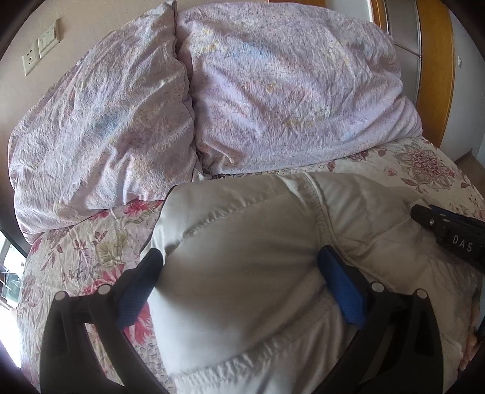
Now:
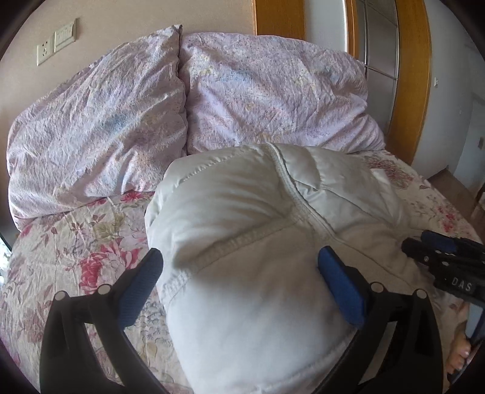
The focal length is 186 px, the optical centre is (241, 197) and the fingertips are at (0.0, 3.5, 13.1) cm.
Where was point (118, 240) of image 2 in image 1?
[120, 266]
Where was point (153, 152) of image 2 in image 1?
[152, 155]
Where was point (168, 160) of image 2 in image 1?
[172, 162]
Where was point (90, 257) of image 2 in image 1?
[94, 285]
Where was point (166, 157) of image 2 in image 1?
[169, 159]
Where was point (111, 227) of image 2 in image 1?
[113, 249]
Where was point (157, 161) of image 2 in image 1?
[158, 165]
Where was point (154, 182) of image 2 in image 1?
[159, 191]
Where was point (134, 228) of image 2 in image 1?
[137, 252]
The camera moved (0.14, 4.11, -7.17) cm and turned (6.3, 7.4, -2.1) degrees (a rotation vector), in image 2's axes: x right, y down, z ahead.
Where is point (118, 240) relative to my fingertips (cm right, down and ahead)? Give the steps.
In image 1: (120, 266)
Lens distortion: too large to triangulate
Depth ≈ 23.9 cm
Right of the camera ≈ -19.3 cm
Down from the camera ≈ 6.6 cm
Offset = (right, down, depth) − fingertips = (-19.3, 6.6, 23.9) − (0.0, 3.5, 13.1) = (-19.3, 3.1, 10.8) cm
If I closed now, would that point be between the fingertips? no
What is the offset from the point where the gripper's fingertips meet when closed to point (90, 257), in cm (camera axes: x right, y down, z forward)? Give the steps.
In image 1: (94, 285)
Lens distortion: too large to triangulate
Depth ≈ 20.9 cm
Right of the camera ≈ -23.7 cm
Down from the camera ≈ 9.3 cm
Offset = (right, down, depth) − fingertips = (-23.7, 9.3, 20.9) − (0.0, 3.5, 13.1) = (-23.7, 5.8, 7.8) cm
If I closed now, would that point be between the fingertips? no
